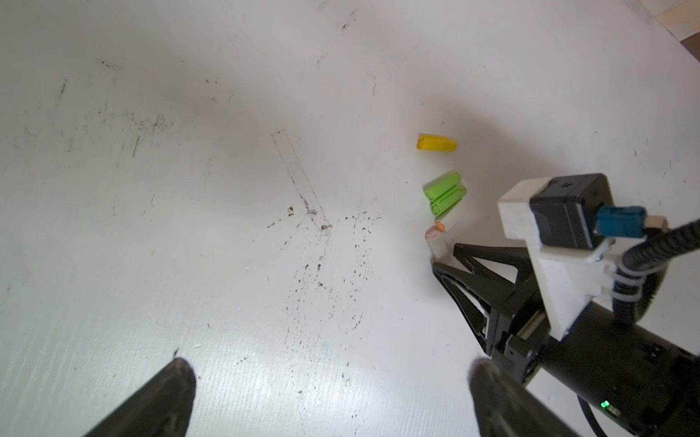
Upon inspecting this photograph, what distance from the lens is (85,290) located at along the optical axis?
0.174 m

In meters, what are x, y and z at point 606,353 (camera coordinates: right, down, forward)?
(0.155, 0.077, 0.183)

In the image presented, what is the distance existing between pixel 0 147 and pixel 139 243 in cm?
9.1

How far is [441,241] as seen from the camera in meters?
0.291

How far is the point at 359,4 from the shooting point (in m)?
0.258

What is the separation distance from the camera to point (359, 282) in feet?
0.834

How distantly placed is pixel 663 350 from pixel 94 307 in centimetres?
34.8

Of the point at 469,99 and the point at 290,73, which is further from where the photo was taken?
the point at 469,99

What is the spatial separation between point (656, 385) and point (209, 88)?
330mm

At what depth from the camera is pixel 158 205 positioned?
191 mm

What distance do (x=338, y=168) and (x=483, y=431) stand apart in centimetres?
19.4

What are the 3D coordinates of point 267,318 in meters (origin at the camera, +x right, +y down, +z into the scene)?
(-0.065, 0.073, 0.221)

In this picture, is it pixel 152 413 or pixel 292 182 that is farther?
pixel 292 182

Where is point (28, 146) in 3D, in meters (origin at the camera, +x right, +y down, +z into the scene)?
(-0.199, -0.042, 0.162)

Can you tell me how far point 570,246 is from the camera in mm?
166

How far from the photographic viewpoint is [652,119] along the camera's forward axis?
463 mm

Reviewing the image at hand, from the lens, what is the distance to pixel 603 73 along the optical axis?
413 millimetres

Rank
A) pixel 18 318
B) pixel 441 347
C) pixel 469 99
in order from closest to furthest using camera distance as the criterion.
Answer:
pixel 18 318
pixel 441 347
pixel 469 99

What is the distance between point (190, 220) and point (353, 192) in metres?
0.132

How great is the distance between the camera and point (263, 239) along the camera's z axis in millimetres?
220

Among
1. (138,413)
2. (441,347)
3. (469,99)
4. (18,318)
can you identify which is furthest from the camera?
(469,99)

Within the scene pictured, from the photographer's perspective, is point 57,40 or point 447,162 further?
point 447,162

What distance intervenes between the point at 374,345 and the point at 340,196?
0.129 m
